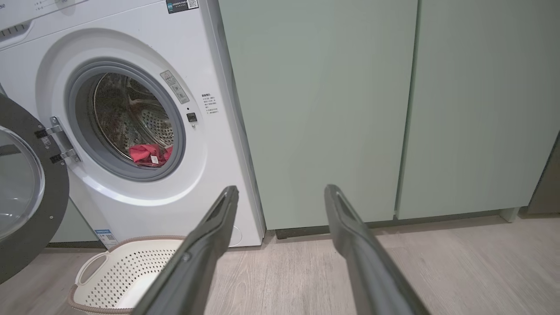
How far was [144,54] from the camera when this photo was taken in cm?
49.9

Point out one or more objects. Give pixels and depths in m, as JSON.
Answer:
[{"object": "cream basket", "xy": [117, 276], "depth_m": 0.673}, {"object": "white washing machine", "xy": [131, 40], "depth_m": 0.477}]

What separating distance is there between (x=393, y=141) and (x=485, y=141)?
257 millimetres

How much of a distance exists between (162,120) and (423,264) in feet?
3.11

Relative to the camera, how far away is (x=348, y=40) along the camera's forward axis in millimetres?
470

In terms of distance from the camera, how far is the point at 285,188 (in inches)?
25.95

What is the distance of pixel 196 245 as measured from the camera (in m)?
0.07

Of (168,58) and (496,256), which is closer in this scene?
(168,58)

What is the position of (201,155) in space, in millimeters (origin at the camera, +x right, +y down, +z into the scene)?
(-230, -60, 619)

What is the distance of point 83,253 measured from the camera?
2.996 feet

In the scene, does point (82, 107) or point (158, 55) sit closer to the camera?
point (158, 55)

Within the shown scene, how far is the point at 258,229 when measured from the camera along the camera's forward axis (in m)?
0.74

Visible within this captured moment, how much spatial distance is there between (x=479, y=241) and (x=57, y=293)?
58.67 inches

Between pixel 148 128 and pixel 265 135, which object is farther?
pixel 148 128

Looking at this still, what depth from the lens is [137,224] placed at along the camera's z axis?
74.6 centimetres

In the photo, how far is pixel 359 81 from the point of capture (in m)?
0.51

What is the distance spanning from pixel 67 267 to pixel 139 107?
76.3 cm

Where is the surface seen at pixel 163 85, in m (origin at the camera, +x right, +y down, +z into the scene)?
(-0.297, -0.233, 0.536)
